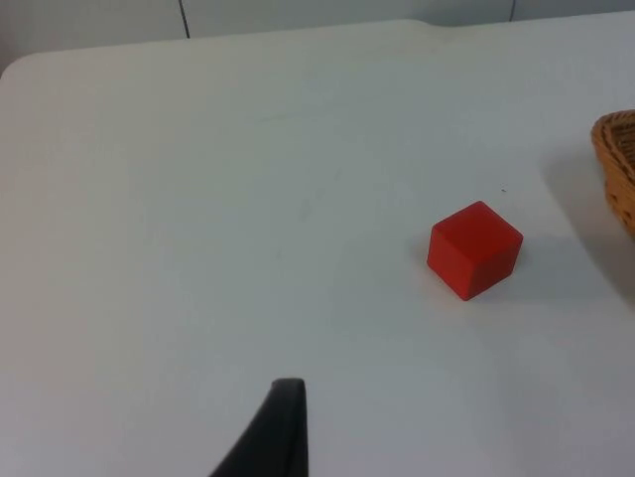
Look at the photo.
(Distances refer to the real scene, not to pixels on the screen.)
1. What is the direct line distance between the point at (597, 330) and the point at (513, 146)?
~21.2 cm.
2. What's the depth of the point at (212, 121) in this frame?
~63.7 cm.
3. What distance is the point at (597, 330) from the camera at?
~45.7 cm.
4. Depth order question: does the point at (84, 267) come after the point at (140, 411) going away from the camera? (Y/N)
Y.
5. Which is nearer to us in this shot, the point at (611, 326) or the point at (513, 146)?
The point at (611, 326).
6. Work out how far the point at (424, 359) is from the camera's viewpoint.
~44.5 cm.
